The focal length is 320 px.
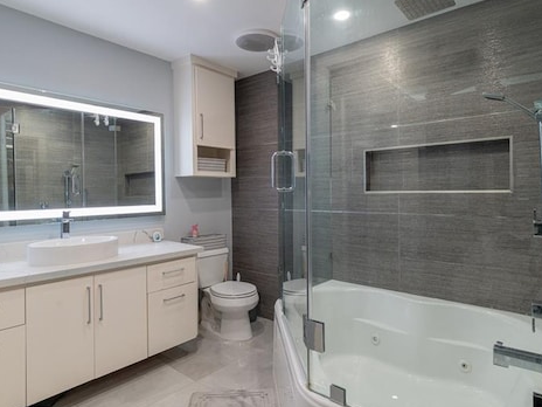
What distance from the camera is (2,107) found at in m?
1.99

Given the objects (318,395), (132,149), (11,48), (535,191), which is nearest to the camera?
(318,395)

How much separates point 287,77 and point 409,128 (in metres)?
0.87

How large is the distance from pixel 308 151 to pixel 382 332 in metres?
1.16

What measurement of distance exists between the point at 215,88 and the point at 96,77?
93cm

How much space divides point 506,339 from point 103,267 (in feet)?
7.17

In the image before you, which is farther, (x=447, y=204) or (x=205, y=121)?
(x=205, y=121)

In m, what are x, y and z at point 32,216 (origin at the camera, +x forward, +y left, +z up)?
(2.11, 1.53, -0.08)

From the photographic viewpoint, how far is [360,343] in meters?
1.92

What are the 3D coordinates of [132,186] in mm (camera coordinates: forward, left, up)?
(2642, 1120, 142)

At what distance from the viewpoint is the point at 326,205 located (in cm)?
207

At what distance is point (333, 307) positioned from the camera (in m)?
1.95

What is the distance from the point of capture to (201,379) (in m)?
2.13

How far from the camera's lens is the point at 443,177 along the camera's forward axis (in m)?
1.89

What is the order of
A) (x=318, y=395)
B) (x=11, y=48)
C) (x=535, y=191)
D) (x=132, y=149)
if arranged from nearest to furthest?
(x=318, y=395) < (x=535, y=191) < (x=11, y=48) < (x=132, y=149)

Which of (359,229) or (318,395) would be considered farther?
(359,229)

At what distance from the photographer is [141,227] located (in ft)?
8.79

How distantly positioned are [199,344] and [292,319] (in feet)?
3.65

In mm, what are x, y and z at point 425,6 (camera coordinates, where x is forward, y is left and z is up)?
(1806, -895, 1136)

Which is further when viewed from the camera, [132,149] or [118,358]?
[132,149]

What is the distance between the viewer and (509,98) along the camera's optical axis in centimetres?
163

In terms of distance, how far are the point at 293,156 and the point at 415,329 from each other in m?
1.27

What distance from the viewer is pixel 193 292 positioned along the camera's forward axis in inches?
95.4
